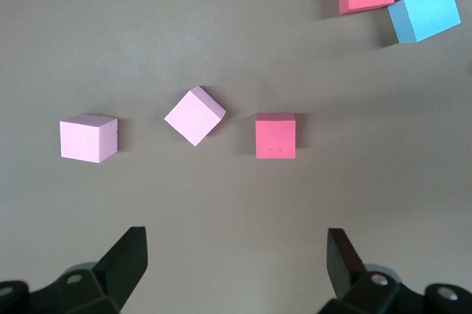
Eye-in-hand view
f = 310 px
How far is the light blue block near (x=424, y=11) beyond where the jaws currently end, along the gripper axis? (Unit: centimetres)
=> 26.0 cm
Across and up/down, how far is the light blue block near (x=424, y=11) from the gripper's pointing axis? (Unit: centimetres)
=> 23.5 cm to the right; 19.8 cm up
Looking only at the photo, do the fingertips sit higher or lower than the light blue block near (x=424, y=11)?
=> lower
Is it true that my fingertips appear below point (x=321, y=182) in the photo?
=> yes
